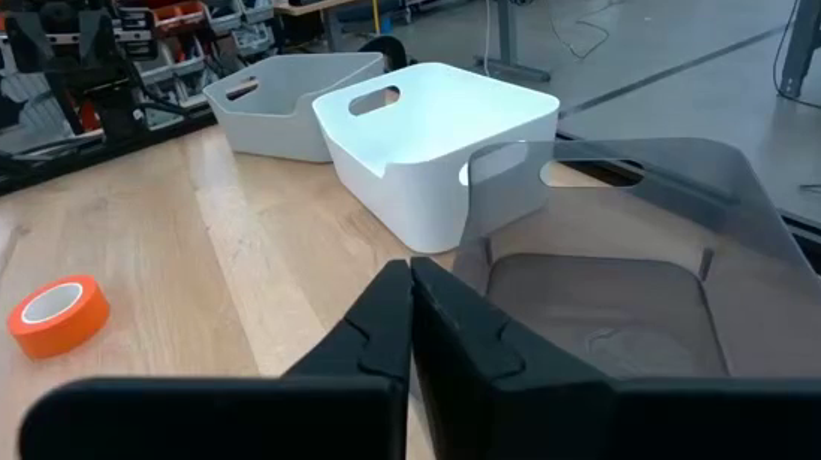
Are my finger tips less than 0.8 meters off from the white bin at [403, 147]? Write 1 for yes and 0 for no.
1
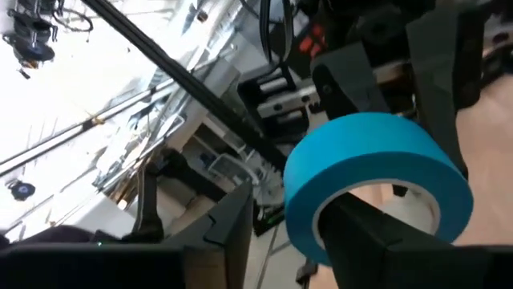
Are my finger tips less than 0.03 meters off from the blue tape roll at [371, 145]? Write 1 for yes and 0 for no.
0
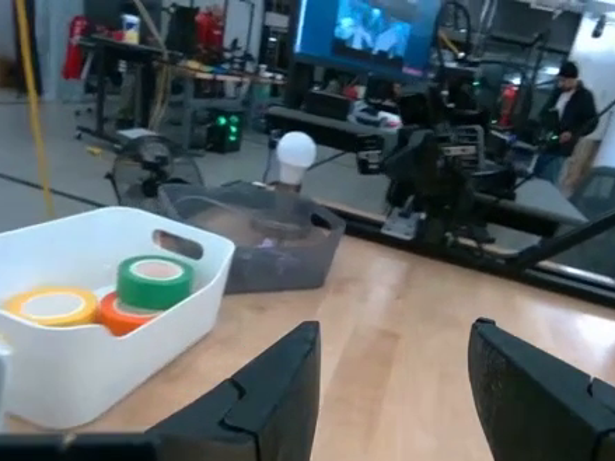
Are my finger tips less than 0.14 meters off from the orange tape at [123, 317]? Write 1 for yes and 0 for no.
0
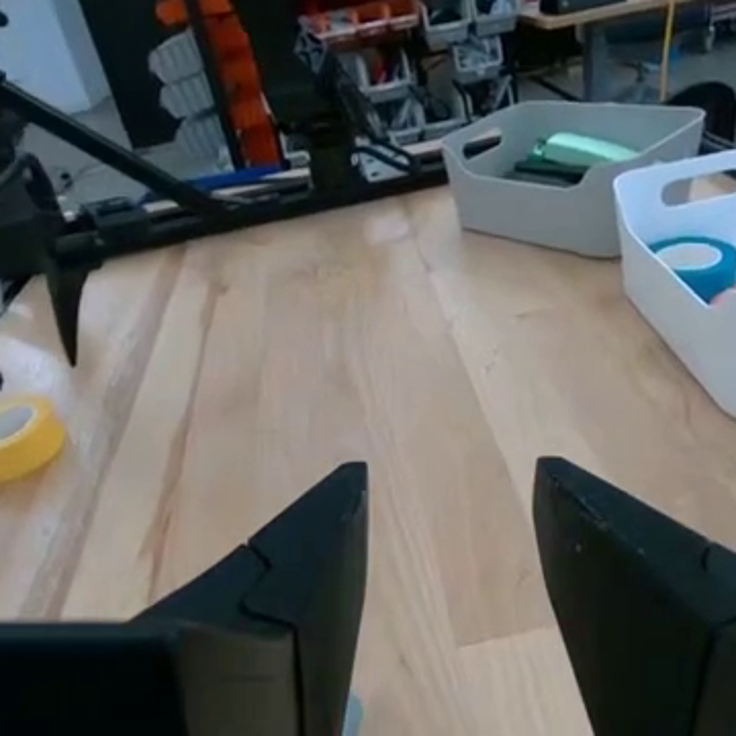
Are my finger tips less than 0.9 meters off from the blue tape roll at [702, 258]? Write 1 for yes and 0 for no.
1
